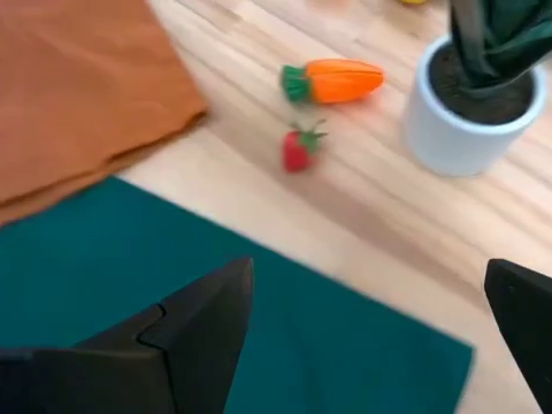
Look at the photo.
(1) If the robot picked up the potted plant at pixel (477, 96), which horizontal direction would it need to carry it to reach the orange toy carrot at pixel (335, 81)?
Solution: left
(2) quick one: does the small red strawberry at pixel (301, 138) move right or left to get to the green cloth at pixel (71, 269)?
Solution: left
(3) If someone slid the green cloth at pixel (71, 269) over to the small red strawberry at pixel (301, 138), would it travel up or down in the frame?
Solution: up
(4) Using the orange toy carrot at pixel (335, 81) as the origin, is the green cloth at pixel (71, 269) up or down along the image's vertical axis?
Solution: down
